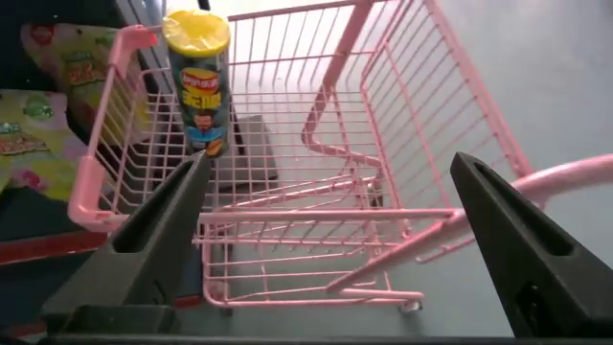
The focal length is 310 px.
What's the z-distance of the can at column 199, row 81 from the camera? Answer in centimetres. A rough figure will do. 37
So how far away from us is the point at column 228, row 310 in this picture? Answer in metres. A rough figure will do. 0.98
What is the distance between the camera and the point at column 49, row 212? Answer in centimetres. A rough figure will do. 53
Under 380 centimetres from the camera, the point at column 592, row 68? yes
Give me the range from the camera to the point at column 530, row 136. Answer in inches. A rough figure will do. 57
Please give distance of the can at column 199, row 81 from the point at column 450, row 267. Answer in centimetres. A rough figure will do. 105
